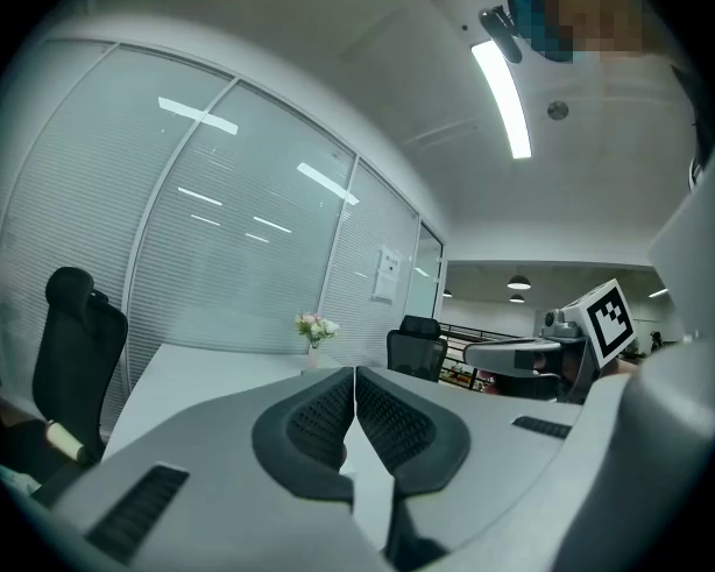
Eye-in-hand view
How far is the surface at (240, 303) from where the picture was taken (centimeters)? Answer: The camera is 90.5 cm from the surface at (240, 303).
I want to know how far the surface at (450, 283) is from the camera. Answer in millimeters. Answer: It's roughly 5653 mm from the lens.
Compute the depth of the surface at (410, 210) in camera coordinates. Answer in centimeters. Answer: It's 207.1 cm away.
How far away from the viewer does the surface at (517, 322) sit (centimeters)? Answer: Depth: 446.5 cm.
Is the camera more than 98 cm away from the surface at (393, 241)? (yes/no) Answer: Yes.
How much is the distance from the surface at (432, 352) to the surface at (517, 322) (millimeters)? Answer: Straight line: 5373 mm.
